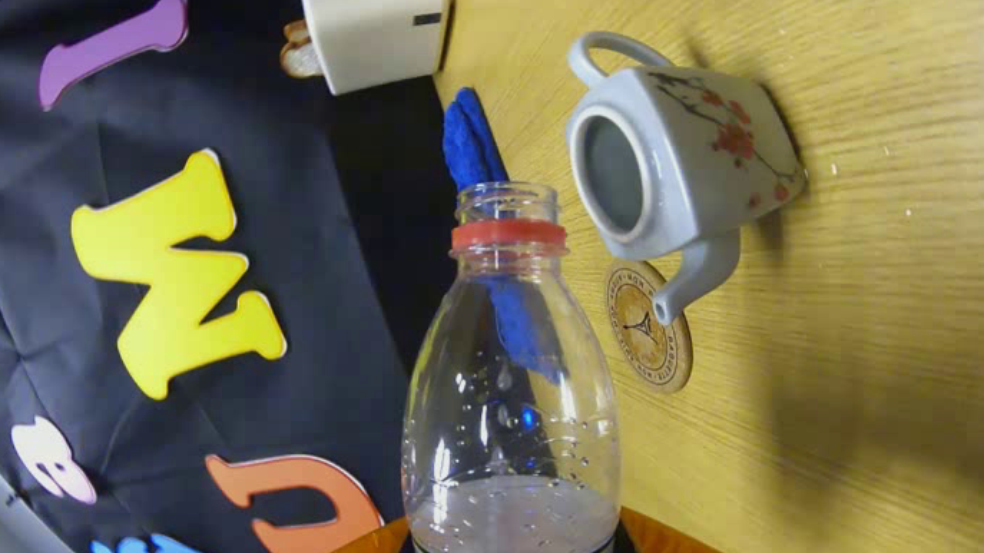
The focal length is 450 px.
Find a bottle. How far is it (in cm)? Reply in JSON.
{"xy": [510, 456], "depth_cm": 9.4}
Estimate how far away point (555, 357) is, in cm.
9.9
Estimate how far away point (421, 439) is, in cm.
10.0
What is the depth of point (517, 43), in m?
0.316
